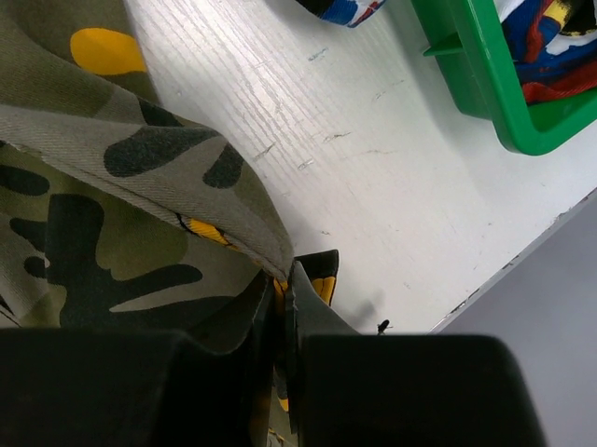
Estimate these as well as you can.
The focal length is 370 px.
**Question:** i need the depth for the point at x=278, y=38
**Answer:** About 0.186 meters from the camera.

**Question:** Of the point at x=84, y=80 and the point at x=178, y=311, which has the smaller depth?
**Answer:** It looks like the point at x=84, y=80 is nearer.

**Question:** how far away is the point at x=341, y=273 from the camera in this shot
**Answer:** 0.244 meters, roughly.

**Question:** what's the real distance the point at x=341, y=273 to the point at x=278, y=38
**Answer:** Approximately 0.145 meters.

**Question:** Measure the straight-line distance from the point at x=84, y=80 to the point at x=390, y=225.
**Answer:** About 0.185 meters apart.

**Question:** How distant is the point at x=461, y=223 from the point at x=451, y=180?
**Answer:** I get 0.034 meters.

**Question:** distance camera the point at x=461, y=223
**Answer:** Roughly 0.253 meters from the viewpoint.

